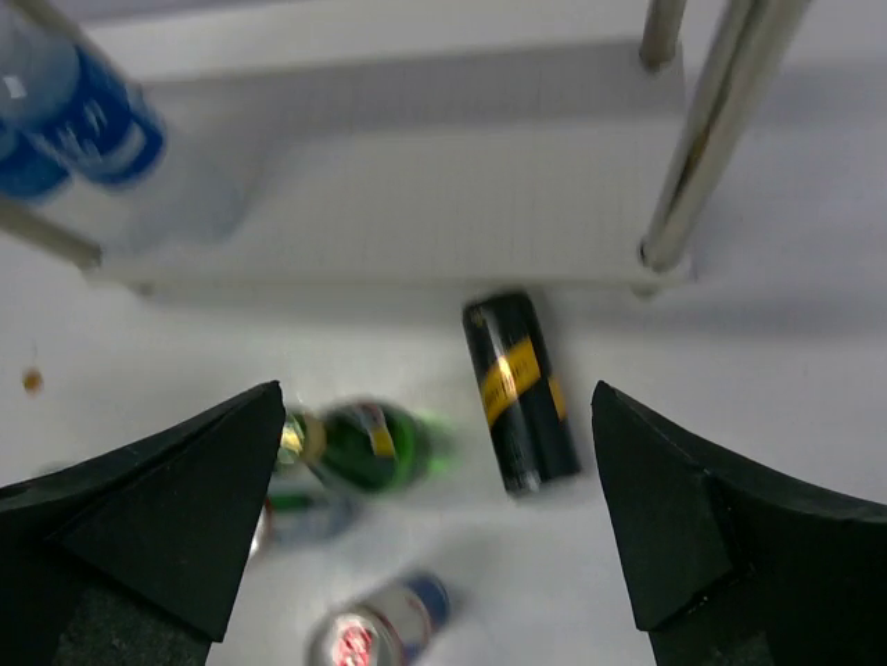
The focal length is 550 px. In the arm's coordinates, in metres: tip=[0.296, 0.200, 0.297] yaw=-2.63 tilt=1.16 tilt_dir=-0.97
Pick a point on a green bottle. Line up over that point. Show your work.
Green bottle: pixel (367, 447)
Where the gripper would land: (521, 450)
Offset right in the picture ≈ -0.082 m
Offset up in the picture ≈ -0.001 m
Picture right, in the arm's axes = (cos(yaw), sin(yaw)) = (cos(-2.63), sin(-2.63)) = (-0.872, -0.490)
Picture up, in the arm's axes = (-sin(yaw), cos(yaw)) = (0.490, -0.872)
Move = offset right × picture right + offset up × picture up = -0.082 × (-0.872, -0.490) + (-0.001) × (0.490, -0.872) = (0.071, 0.041) m
Target = tip + move = (0.296, 0.200) + (0.071, 0.041) = (0.367, 0.241) m
Distance to move = √(0.071² + 0.041²) = 0.082 m
Lined up already (within 0.02 m)? 0.082 ≥ 0.02, so no
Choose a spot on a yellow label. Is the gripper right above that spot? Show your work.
Yellow label: pixel (516, 371)
Where the gripper would land: (521, 450)
Offset right in the picture ≈ -0.002 m
Offset up in the picture ≈ 0.054 m
Picture right, in the arm's axes = (cos(yaw), sin(yaw)) = (cos(-2.63), sin(-2.63)) = (-0.872, -0.490)
Picture up, in the arm's axes = (-sin(yaw), cos(yaw)) = (0.490, -0.872)
Move = offset right × picture right + offset up × picture up = -0.002 × (-0.872, -0.490) + 0.054 × (0.490, -0.872) = (0.028, -0.046) m
Target = tip + move = (0.296, 0.200) + (0.028, -0.046) = (0.324, 0.154) m
Distance to move = √(0.028² + (-0.046)²) = 0.054 m
Lined up (within 0.02 m)? 0.054 ≥ 0.02, so no
